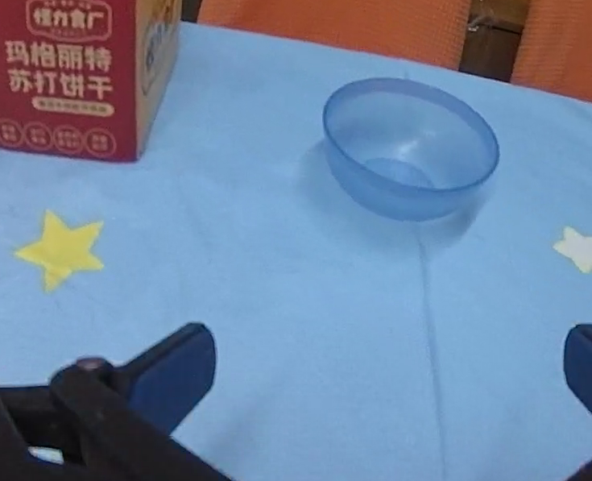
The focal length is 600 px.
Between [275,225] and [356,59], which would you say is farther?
[356,59]

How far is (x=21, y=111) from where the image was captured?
310mm

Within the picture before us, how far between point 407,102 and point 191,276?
6.80 inches

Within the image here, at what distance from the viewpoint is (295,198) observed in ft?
1.100

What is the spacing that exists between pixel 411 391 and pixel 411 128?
0.178 metres

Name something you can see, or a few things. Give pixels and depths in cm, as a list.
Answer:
- translucent blue plastic bowl [412,159]: 37.1 cm

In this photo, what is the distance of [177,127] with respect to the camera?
14.34 inches

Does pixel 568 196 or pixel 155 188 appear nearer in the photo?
pixel 155 188

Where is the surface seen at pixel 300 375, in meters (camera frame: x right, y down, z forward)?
(0.001, 0.059, 0.262)

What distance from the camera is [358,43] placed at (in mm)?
835

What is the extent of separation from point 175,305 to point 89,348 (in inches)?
1.81

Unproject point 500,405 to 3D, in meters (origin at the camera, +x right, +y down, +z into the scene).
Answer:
(0.092, 0.078, 0.260)

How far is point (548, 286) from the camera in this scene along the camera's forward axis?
313 millimetres

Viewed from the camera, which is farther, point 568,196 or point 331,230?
point 568,196

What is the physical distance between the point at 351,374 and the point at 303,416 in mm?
32

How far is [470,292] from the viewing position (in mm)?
304

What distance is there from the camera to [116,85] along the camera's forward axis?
11.75 inches

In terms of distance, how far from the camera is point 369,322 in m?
0.285
